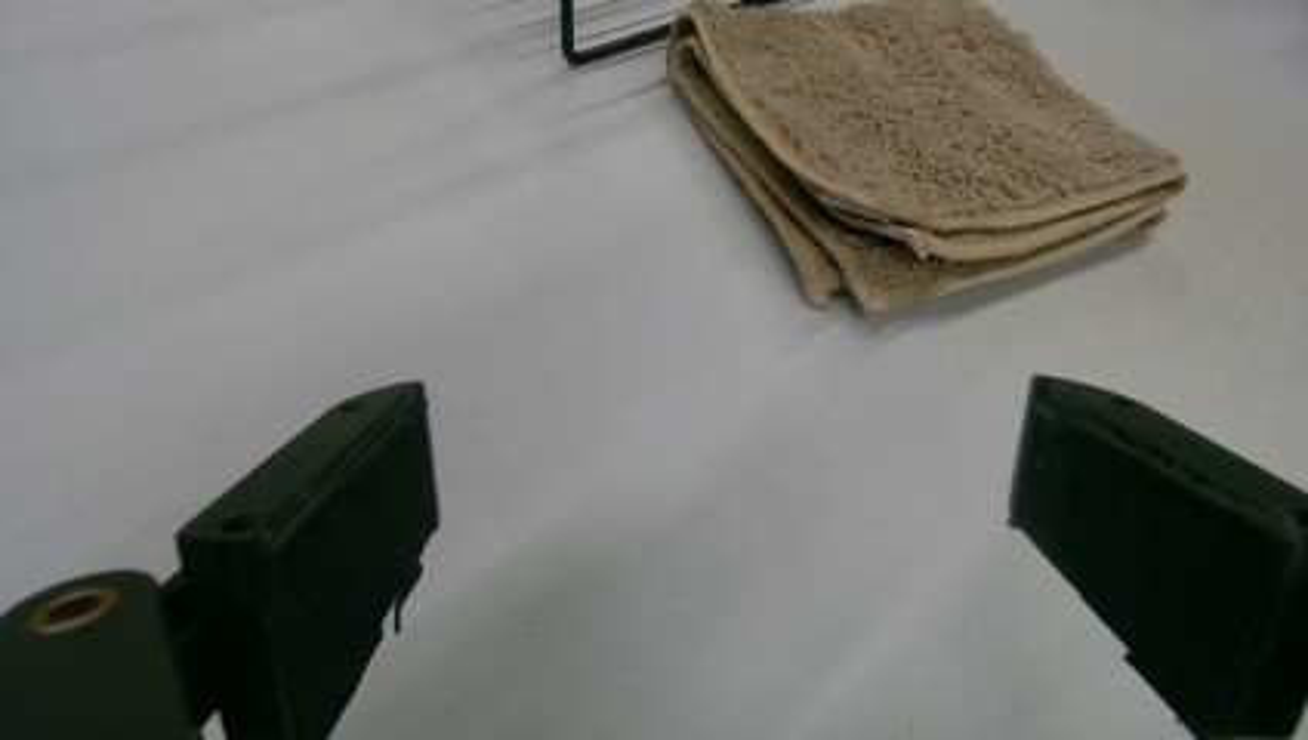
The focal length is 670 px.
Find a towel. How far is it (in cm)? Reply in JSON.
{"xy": [939, 174], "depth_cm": 19.7}
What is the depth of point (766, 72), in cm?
21.8
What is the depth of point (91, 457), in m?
0.138
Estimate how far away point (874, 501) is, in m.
0.149
